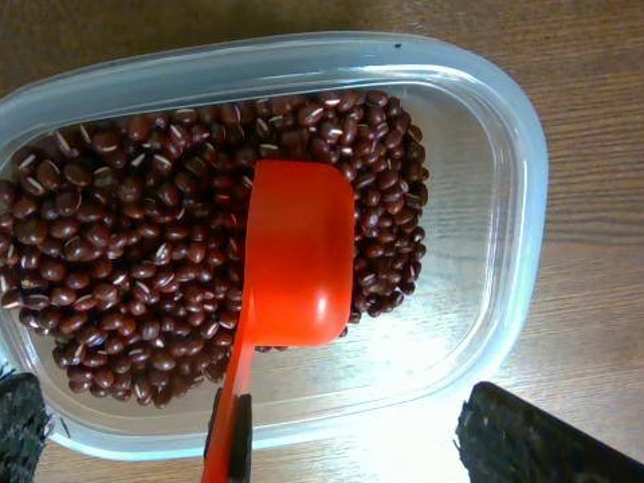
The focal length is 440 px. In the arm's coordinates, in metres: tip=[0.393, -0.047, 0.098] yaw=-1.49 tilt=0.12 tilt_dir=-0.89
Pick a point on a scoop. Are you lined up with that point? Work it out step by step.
Scoop: at (299, 246)
Where the gripper would land: (248, 327)
Error right in the image ≈ 0.014 m
Error up in the image ≈ 0.023 m
Image right, in the arm's axes = (cos(yaw), sin(yaw)) = (cos(-1.49), sin(-1.49)) = (0.081, -0.997)
Image up, in the arm's axes = (-sin(yaw), cos(yaw)) = (0.997, 0.081)
Move = error right × image right + error up × image up = 0.014 × (0.081, -0.997) + 0.023 × (0.997, 0.081) = (0.024, -0.012) m
New position = tip + move = (0.393, -0.047) + (0.024, -0.012) = (0.417, -0.059) m
Distance to move = √(0.024² + (-0.012)²) = 0.027 m
Lined up (within 0.02 m)? 0.027 ≥ 0.02, so no
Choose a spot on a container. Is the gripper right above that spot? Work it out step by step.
Container: at (399, 370)
Where the gripper would land: (248, 327)
Error right in the image ≈ 0.085 m
Error up in the image ≈ -0.080 m
Image right, in the arm's axes = (cos(yaw), sin(yaw)) = (cos(-1.49), sin(-1.49)) = (0.081, -0.997)
Image up, in the arm's axes = (-sin(yaw), cos(yaw)) = (0.997, 0.081)
Move = error right × image right + error up × image up = 0.085 × (0.081, -0.997) + (-0.080) × (0.997, 0.081) = (-0.073, -0.091) m
New position = tip + move = (0.393, -0.047) + (-0.073, -0.091) = (0.320, -0.138) m
Distance to move = √((-0.073)² + (-0.091)²) = 0.117 m
Lined up (within 0.02 m)? 0.117 ≥ 0.02, so no
